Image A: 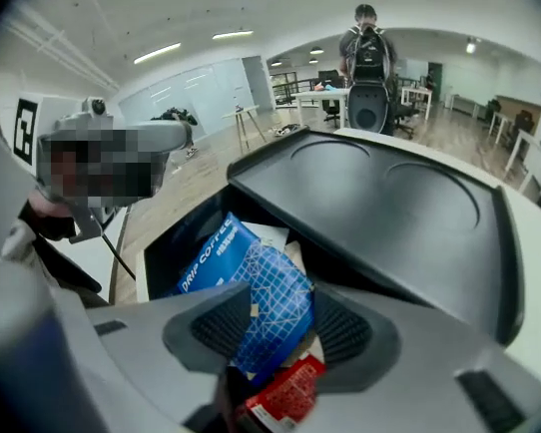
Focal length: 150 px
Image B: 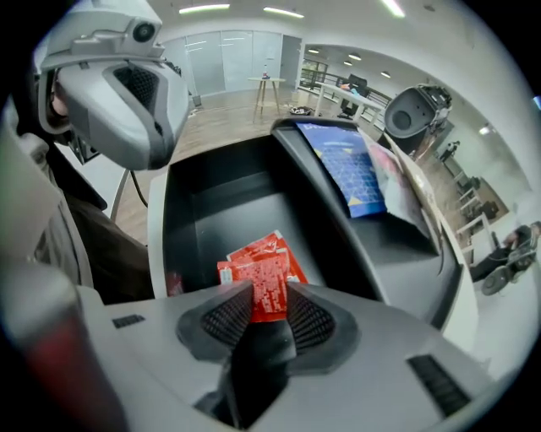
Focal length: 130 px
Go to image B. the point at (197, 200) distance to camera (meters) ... 0.154
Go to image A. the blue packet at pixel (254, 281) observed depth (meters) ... 0.122
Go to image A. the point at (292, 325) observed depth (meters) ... 0.102
